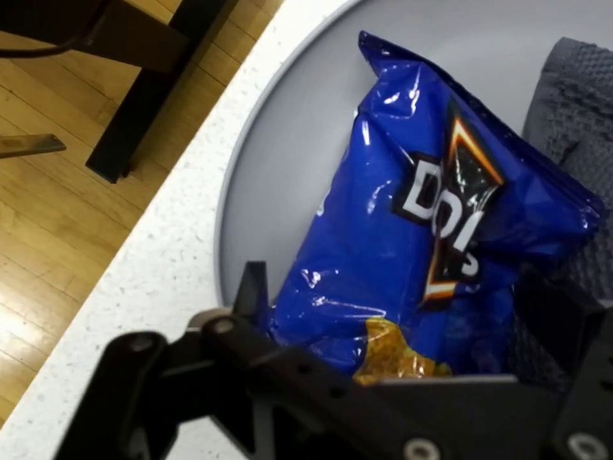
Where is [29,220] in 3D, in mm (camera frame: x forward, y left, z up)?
(1108, 659, 22)

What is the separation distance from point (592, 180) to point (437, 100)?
71 mm

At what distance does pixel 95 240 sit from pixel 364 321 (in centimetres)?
107.9

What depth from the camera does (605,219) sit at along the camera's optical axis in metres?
0.17

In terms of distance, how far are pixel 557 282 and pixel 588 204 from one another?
0.04 m

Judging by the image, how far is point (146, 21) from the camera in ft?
2.22

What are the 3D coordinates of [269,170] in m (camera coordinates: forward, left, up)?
(0.203, 0.016, 0.026)

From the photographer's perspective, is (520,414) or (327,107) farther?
(327,107)

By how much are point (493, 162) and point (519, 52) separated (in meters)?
0.07

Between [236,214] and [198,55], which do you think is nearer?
[236,214]

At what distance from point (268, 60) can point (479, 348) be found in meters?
0.15

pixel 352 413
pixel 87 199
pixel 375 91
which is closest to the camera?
pixel 352 413

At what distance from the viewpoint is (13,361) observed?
1.21m

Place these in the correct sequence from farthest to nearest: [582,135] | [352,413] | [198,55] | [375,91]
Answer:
[198,55], [582,135], [375,91], [352,413]

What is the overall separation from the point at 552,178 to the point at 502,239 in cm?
2.5

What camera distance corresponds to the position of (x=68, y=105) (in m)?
1.04

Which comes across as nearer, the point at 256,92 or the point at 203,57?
the point at 256,92

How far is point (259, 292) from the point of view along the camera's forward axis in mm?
138

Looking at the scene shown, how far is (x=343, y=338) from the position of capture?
190 mm

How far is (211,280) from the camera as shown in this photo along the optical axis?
0.23 metres

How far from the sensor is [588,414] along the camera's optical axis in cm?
7.5

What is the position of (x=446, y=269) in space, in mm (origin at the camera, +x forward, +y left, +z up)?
(155, -47, -13)

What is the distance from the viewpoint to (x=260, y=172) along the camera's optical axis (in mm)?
202
